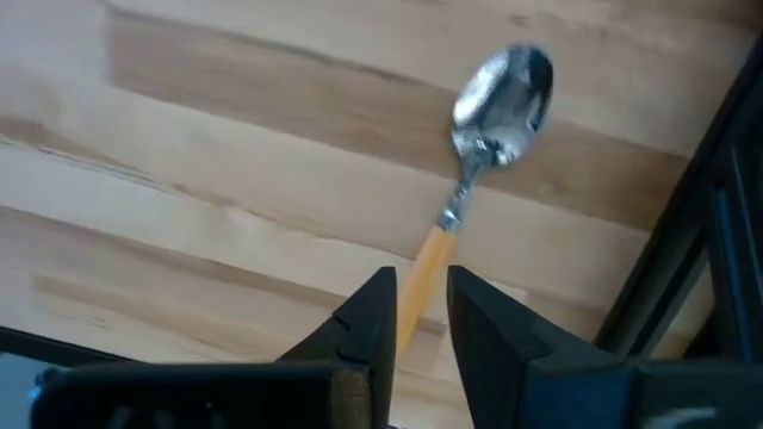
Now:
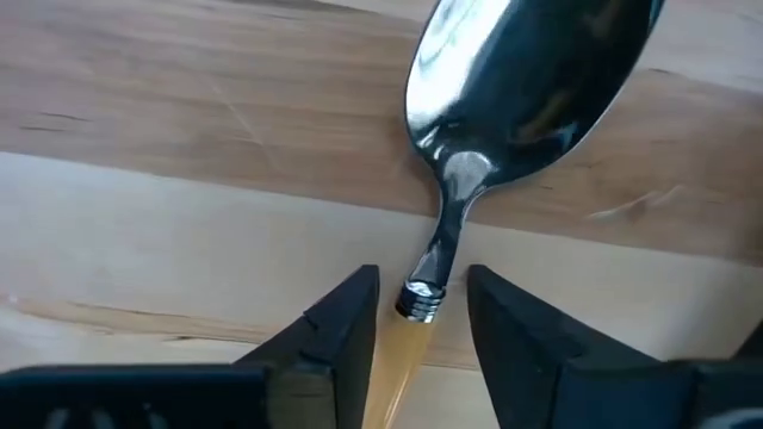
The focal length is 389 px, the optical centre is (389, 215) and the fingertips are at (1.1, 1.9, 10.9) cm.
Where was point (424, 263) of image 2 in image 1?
[452, 200]
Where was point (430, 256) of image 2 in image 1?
[457, 199]
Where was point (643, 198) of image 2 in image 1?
[563, 183]
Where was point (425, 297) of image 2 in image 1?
[451, 216]
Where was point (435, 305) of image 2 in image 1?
[456, 222]
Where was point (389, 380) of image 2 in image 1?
[424, 276]
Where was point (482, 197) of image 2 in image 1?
[482, 173]
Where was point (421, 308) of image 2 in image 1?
[449, 222]
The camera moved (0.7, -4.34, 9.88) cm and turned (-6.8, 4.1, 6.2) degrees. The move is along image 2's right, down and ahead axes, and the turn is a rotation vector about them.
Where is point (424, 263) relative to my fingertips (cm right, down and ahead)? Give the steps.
Same point in image 1: (452, 200)
Lens distortion: small
Corrected for the turn = (452, 200) rotated by (6.8, -4.1, -6.2) degrees = (420, 148)
Shift in y = 148 − 263 = -115 px
Pixels from centre = 148 − 215 = -67 px
Depth = (focal length × move down − pixels from centre × move ahead) ÷ shift = (389 × (-4.34) − (-67) × 9.88) ÷ (-115) = (-1688.26 − (-661.96)) ÷ (-115) = -1026.3 ÷ (-115) = 8.9 cm
Right of the camera = (x − centre x) × depth ÷ focal length = (424 − 389) × 8.9 ÷ 389 = 0.8 cm
Down from the camera = (y − centre y) × depth ÷ focal length = (263 − 215) × 8.9 ÷ 389 = 1.1 cm
From the fingertips = (right, down, depth) − fingertips = (0.8, 1.1, 8.9) − (1.1, 1.9, 10.9) = (-0.3, -0.8, -2.0) cm
Is that point where the fingertips would close? maybe
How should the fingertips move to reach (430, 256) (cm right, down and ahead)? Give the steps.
Same point in image 1: (457, 199)
Lens distortion: small
Corrected for the turn = (457, 199) rotated by (6.8, -4.1, -6.2) degrees = (425, 147)
Shift in y = 147 − 256 = -109 px
Pixels from centre = 147 − 215 = -68 px
Depth = (focal length × move down − pixels from centre × move ahead) ÷ shift = (389 × (-4.34) − (-68) × 9.88) ÷ (-109) = (-1688.26 − (-671.84)) ÷ (-109) = -1016.42 ÷ (-109) = 9.3 cm
Right of the camera = (x − centre x) × depth ÷ focal length = (430 − 389) × 9.3 ÷ 389 = 1.0 cm
Down from the camera = (y − centre y) × depth ÷ focal length = (256 − 215) × 9.3 ÷ 389 = 1.0 cm
From the fingertips = (right, down, depth) − fingertips = (1.0, 1.0, 9.3) − (1.1, 1.9, 10.9) = (-0.1, -0.9, -1.6) cm
Is that point where the fingertips would close? maybe
